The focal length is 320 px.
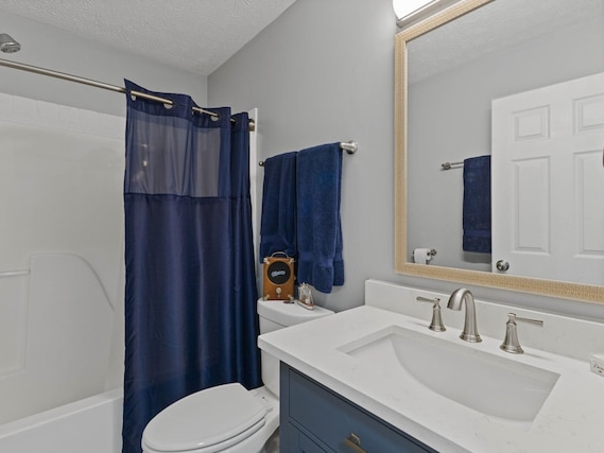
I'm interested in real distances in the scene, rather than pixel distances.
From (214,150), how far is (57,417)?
141 cm

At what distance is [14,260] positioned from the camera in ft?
5.43

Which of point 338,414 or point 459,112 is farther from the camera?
point 459,112

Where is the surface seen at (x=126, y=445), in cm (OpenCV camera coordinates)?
(-80, 100, 145)

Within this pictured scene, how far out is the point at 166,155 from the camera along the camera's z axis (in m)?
1.57

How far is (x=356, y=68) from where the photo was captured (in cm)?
138

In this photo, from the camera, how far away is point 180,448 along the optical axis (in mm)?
1058

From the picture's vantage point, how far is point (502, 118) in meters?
0.99

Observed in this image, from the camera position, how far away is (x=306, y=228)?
4.94ft

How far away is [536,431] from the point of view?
54 cm

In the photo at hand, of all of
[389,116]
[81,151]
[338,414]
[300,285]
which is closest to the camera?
[338,414]

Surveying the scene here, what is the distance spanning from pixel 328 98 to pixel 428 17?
50 cm

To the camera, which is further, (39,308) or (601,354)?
(39,308)

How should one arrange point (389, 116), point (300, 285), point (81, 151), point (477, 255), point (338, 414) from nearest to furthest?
point (338, 414) → point (477, 255) → point (389, 116) → point (300, 285) → point (81, 151)

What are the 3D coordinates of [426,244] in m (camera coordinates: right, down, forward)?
(0.45, 0.06, 1.17)

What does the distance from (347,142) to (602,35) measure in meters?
0.81

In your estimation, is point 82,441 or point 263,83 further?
point 263,83

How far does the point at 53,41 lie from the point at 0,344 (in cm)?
168

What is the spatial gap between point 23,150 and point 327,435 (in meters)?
2.02

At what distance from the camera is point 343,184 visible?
1439mm

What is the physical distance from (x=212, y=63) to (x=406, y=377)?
7.41 feet

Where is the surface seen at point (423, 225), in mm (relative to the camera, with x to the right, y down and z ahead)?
(439, -4, 1186)

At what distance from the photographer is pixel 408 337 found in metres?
1.03
